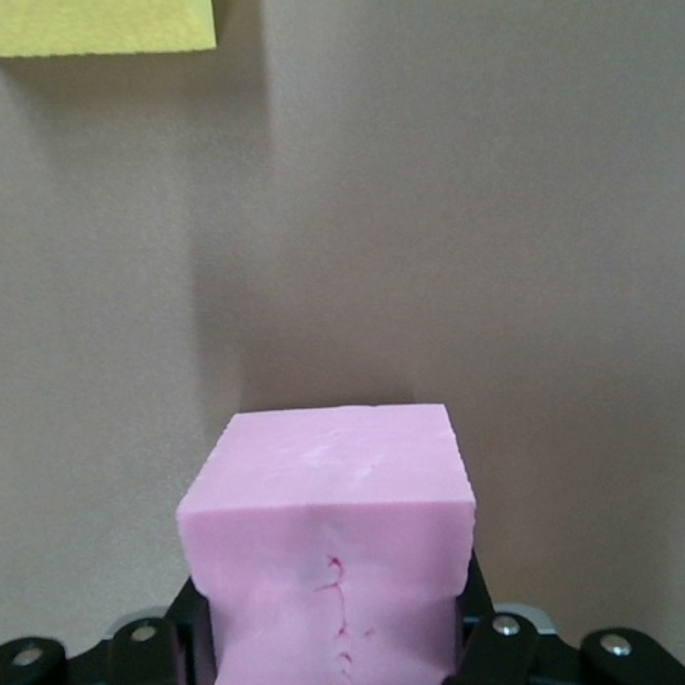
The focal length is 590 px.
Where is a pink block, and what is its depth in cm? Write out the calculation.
Position in the image: (325, 520)
Edges: (191, 569), (468, 559)
Size in pixels = √((468 − 191)² + (569 − 559)²) = 277 px
Actual size ≈ 5.6 cm
Distance from the camera = focal length × actual size ÷ size in pixels = 590 × 5.6 ÷ 277 = 11.9 cm
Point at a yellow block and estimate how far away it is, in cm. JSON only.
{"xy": [5, 23], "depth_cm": 13.5}
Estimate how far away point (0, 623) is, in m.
0.184
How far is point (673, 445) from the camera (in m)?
0.194
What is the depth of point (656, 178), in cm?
17.5
